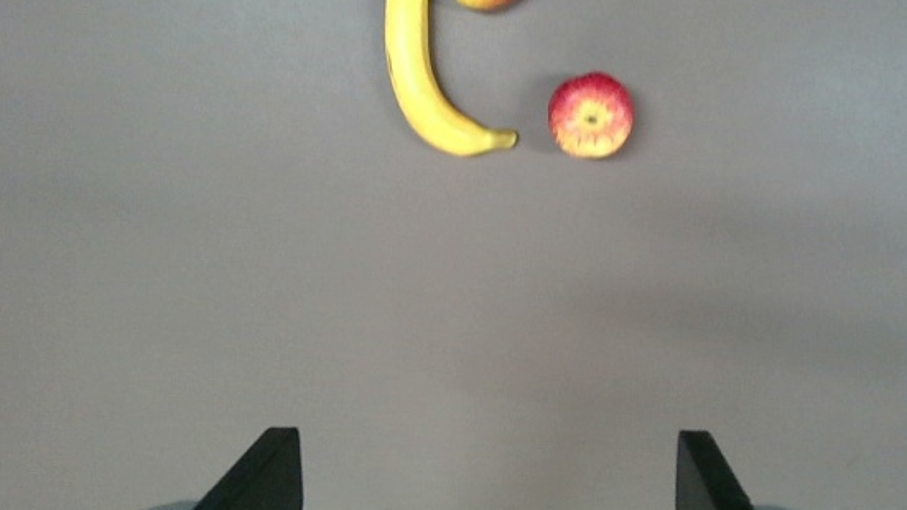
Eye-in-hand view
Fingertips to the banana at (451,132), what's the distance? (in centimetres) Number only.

44.0

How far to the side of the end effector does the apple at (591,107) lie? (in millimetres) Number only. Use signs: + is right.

+63

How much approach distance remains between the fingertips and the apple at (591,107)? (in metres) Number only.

0.386

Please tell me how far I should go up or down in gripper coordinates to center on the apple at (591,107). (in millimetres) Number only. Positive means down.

-126

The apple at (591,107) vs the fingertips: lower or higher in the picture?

higher

